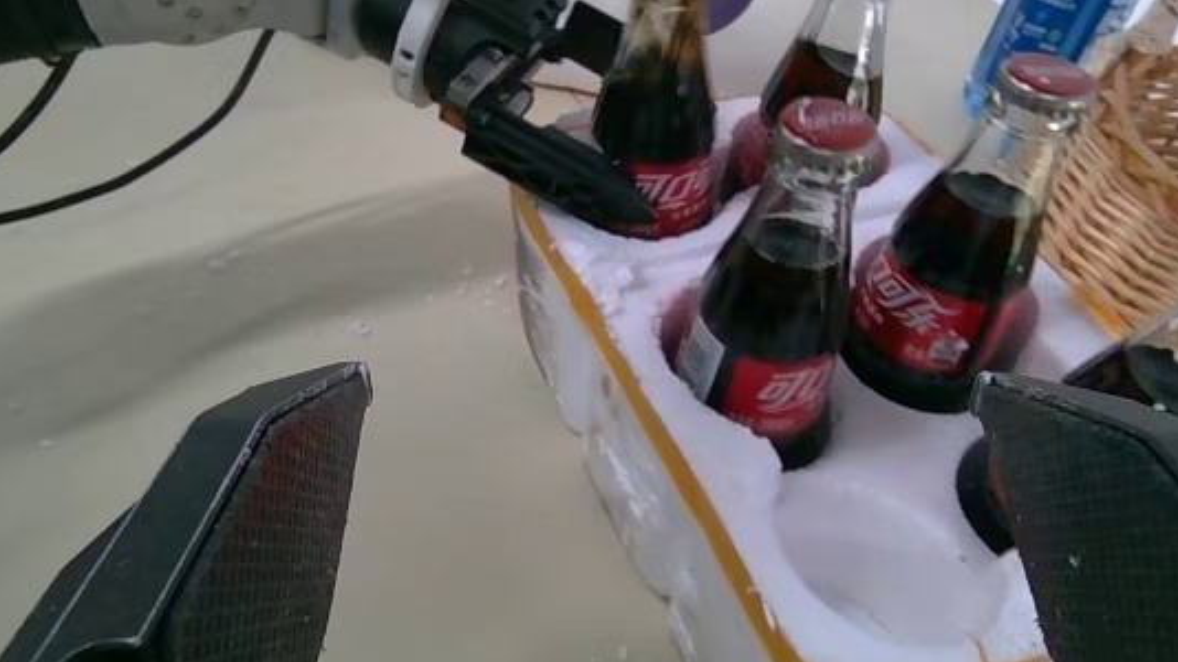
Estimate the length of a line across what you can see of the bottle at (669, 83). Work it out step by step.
Actual size ≈ 3.7 cm
Opposite edges: (602, 84), (708, 83)
Size in pixels = sqrt((708 - 602)^2 + (84 - 83)^2) = 106 px
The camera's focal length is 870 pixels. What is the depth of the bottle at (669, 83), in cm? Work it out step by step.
Depth = focal length * actual size / size in pixels = 870 * 3.7 / 106 = 30.4 cm
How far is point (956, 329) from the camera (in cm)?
29.2
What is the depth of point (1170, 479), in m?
0.069
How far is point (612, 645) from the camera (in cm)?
32.2
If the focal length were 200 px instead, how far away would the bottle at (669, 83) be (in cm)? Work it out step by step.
Depth = focal length * actual size / size in pixels = 200 * 3.7 / 106 = 7.0 cm
